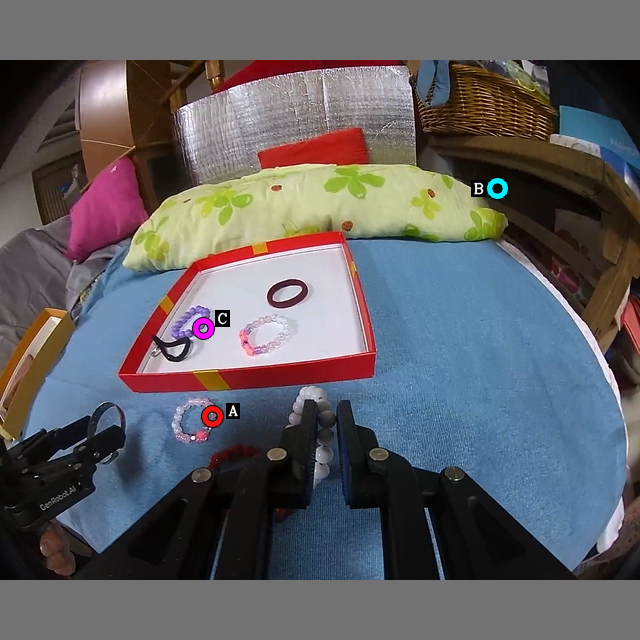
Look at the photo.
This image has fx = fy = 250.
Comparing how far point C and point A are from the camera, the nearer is point A.
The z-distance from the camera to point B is 28 inches.
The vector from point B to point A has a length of 46 inches.
